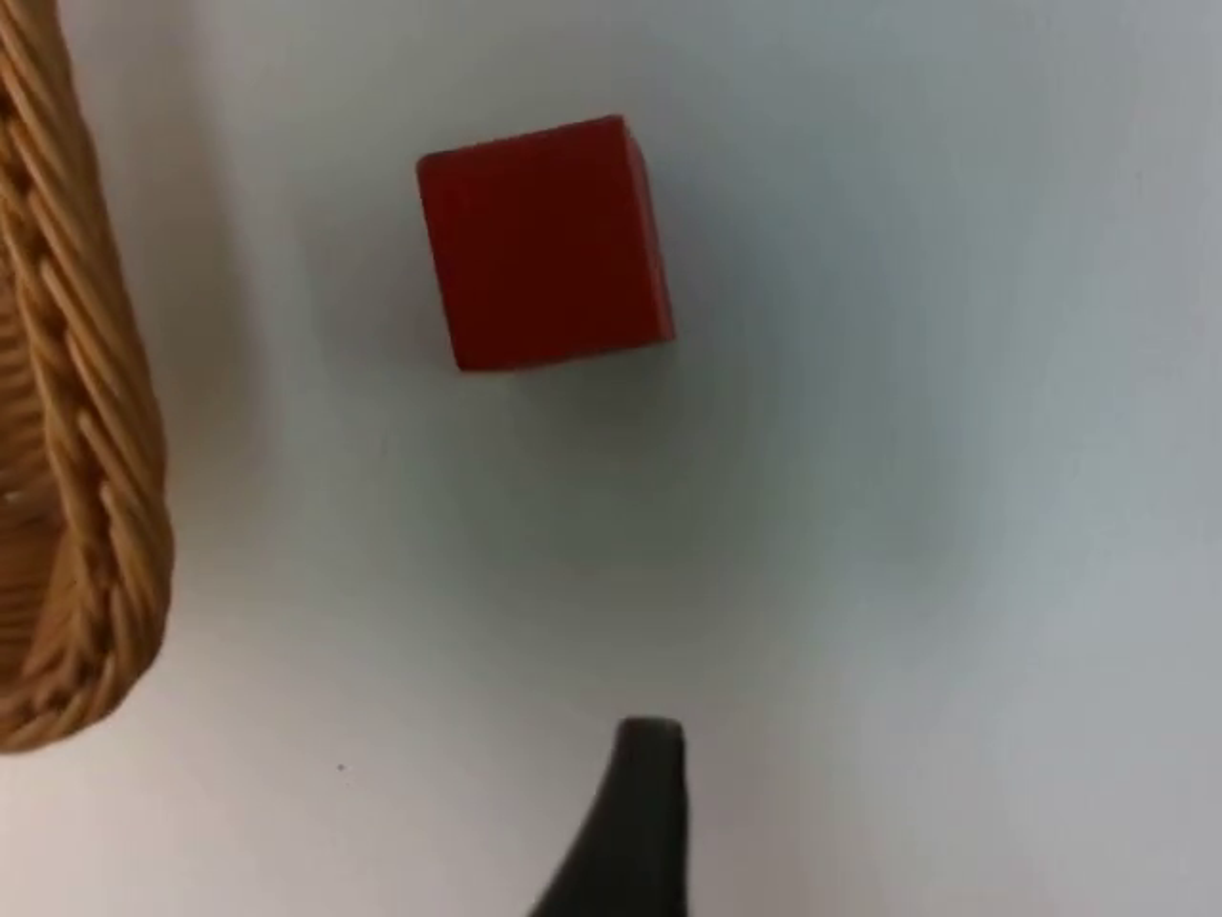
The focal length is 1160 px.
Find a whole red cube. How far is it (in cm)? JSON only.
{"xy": [541, 218], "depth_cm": 26.5}
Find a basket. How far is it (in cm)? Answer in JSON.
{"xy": [86, 543], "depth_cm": 23.7}
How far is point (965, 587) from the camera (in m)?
0.309
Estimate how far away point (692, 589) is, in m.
0.319
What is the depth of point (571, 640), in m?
0.325
